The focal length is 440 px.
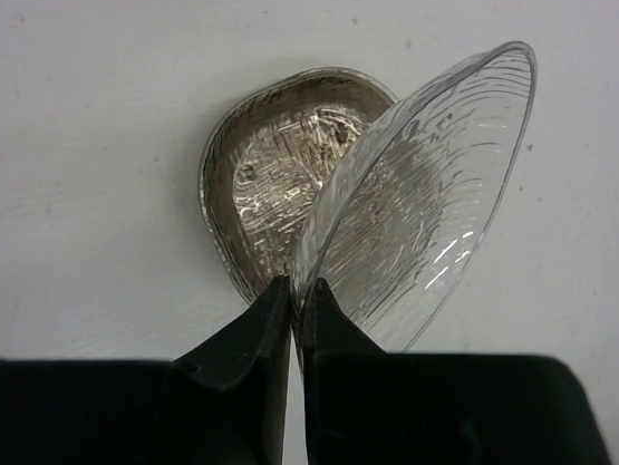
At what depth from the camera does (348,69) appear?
26.0cm

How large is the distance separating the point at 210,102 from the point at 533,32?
265 millimetres

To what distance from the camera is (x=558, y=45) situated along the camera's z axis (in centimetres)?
35.5

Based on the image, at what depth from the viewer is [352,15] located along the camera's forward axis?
28.4cm

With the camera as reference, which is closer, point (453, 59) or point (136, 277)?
point (136, 277)

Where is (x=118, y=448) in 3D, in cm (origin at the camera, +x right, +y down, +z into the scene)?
(-1.6, 1.8, 3.5)

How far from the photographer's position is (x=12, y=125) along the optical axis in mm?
223

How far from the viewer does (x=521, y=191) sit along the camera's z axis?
363mm

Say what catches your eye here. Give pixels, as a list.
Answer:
- clear plate (424, 200)

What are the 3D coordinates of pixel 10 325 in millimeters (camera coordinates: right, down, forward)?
(-162, 50, 235)

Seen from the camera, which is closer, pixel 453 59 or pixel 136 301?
pixel 136 301

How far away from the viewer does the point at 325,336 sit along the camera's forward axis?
91mm

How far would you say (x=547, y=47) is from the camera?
351mm

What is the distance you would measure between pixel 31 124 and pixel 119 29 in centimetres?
6.8

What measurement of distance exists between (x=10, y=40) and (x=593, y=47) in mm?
428

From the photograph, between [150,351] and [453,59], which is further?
[453,59]

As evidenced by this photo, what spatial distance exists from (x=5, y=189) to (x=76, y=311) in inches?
2.95

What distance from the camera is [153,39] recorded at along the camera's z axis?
24.2 centimetres
